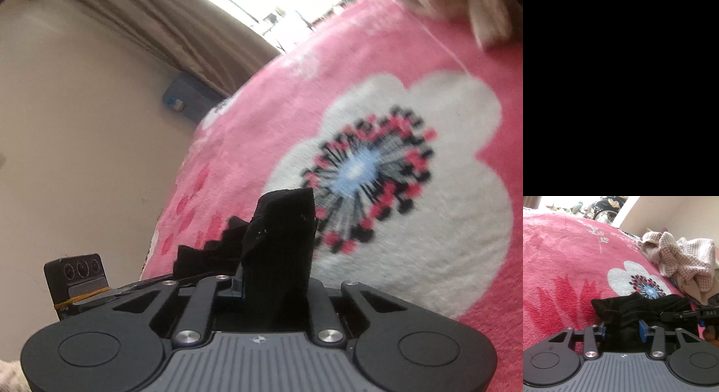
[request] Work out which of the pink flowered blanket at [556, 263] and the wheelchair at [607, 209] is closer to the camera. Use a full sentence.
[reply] Of the pink flowered blanket at [556, 263] and the wheelchair at [607, 209], the camera is closer to the pink flowered blanket.
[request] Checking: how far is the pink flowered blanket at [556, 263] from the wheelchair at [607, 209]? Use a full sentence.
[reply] The estimated distance from the wheelchair at [607, 209] to the pink flowered blanket at [556, 263] is 1.942m.
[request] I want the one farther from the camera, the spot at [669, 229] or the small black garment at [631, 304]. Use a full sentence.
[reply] Of the spot at [669, 229] and the small black garment at [631, 304], the one farther from the camera is the spot at [669, 229].
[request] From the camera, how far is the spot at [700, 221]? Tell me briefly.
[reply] Measured from the camera, the spot at [700, 221] is 1.233m away.
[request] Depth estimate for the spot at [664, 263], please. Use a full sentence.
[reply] The camera's distance to the spot at [664, 263] comes out to 0.467m.
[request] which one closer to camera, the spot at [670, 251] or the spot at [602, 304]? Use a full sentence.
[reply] Of the spot at [670, 251] and the spot at [602, 304], the camera is closer to the spot at [602, 304].
